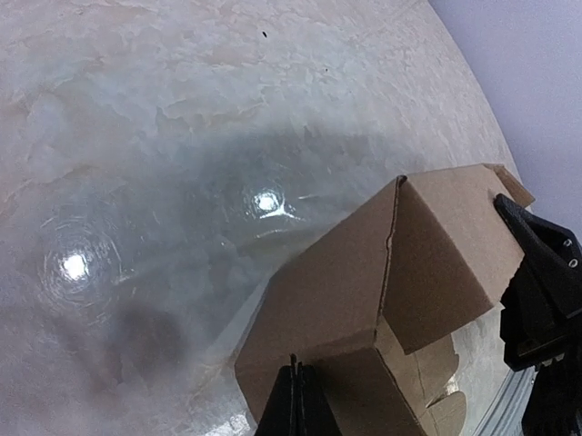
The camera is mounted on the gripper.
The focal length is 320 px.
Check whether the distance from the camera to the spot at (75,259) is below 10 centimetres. no
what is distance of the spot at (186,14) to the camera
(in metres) approximately 0.21 metres
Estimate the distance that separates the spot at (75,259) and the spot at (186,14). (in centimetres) approximately 20 centimetres
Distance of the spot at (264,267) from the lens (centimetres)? approximately 19 centimetres
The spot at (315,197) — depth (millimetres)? approximately 225 millimetres
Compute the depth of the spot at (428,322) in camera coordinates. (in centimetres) approximately 11 centimetres
